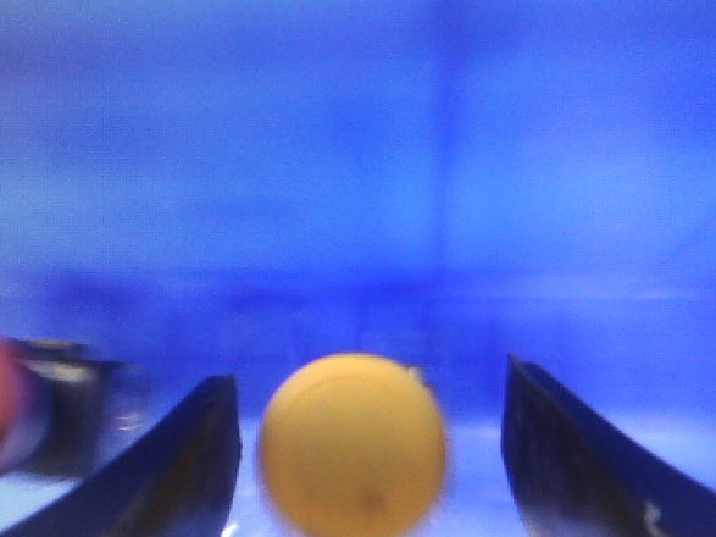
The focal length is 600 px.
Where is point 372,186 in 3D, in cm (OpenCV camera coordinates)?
(0.3, -1.7, 12.5)

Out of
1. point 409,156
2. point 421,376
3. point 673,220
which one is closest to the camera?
point 409,156

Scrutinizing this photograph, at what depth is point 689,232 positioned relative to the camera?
0.476ft

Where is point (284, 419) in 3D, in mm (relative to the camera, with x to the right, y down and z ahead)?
(-15, 30, 121)

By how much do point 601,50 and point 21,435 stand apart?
0.143 metres

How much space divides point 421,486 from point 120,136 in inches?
3.44

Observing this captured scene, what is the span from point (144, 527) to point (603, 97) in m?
0.090

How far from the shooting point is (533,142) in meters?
0.108

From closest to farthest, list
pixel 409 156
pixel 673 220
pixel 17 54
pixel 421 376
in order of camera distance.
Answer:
pixel 17 54 < pixel 409 156 < pixel 673 220 < pixel 421 376

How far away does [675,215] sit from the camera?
13.5 centimetres

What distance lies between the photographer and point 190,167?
0.399 ft

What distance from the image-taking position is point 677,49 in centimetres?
8.4

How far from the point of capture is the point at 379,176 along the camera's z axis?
121 millimetres

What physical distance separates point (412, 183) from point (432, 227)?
0.024 meters

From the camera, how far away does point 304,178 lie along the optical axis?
4.86 inches

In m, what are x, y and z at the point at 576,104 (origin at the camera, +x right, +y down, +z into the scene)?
(0.036, -0.027, 0.097)

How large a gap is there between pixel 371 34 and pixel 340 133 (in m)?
0.026

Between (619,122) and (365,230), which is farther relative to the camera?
(365,230)

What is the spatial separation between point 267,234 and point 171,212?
24 mm

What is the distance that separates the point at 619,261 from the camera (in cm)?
16.6

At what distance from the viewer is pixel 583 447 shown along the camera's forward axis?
0.274 ft

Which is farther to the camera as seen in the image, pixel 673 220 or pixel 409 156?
pixel 673 220

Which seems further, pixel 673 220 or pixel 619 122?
pixel 673 220
